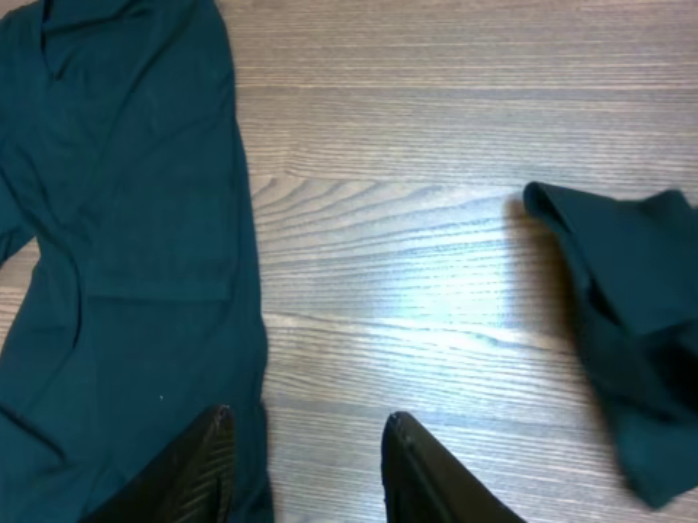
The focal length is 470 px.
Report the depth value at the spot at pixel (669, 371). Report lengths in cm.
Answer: 35.6 cm from the camera.
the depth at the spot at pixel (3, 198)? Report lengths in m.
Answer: 0.419 m or so.
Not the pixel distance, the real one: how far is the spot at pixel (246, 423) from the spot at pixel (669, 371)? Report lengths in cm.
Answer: Looks like 31.9 cm.
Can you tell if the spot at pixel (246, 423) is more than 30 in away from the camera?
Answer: No.
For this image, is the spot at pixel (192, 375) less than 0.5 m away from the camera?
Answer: Yes.
